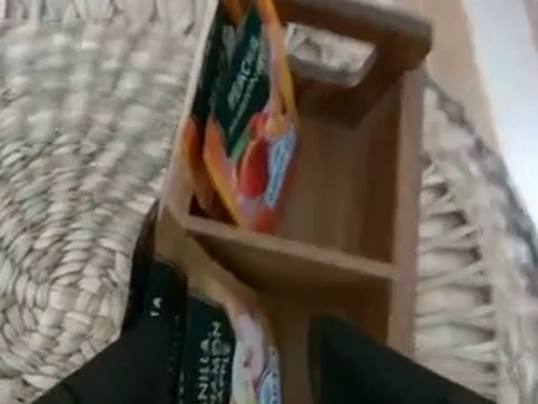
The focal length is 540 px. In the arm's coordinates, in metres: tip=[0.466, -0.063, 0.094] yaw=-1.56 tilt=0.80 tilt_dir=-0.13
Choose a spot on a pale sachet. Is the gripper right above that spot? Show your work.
Pale sachet: pixel (229, 401)
Where the gripper would land: (217, 371)
Error right in the picture ≈ 0.004 m
Error up in the picture ≈ -0.006 m
Picture right, in the arm's axes = (cos(yaw), sin(yaw)) = (cos(-1.56), sin(-1.56)) = (0.011, -1.000)
Picture up, in the arm's axes = (-sin(yaw), cos(yaw)) = (1.000, 0.011)
Move = error right × picture right + error up × picture up = 0.004 × (0.011, -1.000) + (-0.006) × (1.000, 0.011) = (-0.006, -0.004) m
Goal = tip + move = (0.466, -0.063) + (-0.006, -0.004) = (0.460, -0.067) m
Length of the move = √((-0.006)² + (-0.004)²) = 0.007 m
Lined up (within 0.02 m)? 0.007 < 0.02, so yes
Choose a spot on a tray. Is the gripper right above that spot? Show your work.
Tray: pixel (373, 234)
Where the gripper would land: (217, 371)
Error right in the picture ≈ 0.056 m
Error up in the picture ≈ 0.050 m
Picture right, in the arm's axes = (cos(yaw), sin(yaw)) = (cos(-1.56), sin(-1.56)) = (0.011, -1.000)
Picture up, in the arm's axes = (-sin(yaw), cos(yaw)) = (1.000, 0.011)
Move = error right × picture right + error up × picture up = 0.056 × (0.011, -1.000) + 0.050 × (1.000, 0.011) = (0.051, -0.055) m
Goal = tip + move = (0.466, -0.063) + (0.051, -0.055) = (0.517, -0.118) m
Length of the move = √(0.051² + (-0.055)²) = 0.075 m
Lined up (within 0.02 m)? 0.075 ≥ 0.02, so no
